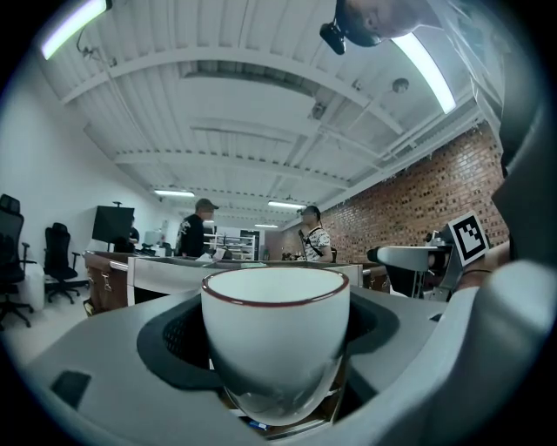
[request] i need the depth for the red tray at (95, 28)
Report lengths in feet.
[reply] not in the image
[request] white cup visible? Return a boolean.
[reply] true
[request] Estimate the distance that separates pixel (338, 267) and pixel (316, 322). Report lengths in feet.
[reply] 1.3 ft
